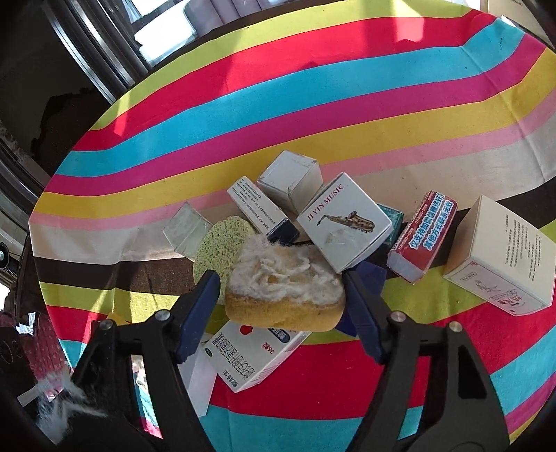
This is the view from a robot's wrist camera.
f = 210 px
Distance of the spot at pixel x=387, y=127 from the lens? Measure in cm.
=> About 20.5 cm.
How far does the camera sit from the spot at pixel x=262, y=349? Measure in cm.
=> About 11.0 cm.
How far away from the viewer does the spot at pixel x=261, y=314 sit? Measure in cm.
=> About 9.9 cm.
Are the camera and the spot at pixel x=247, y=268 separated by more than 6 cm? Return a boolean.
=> True
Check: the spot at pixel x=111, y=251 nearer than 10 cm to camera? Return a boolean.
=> False
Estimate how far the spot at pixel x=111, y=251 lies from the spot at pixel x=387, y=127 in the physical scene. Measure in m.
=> About 0.443 m.
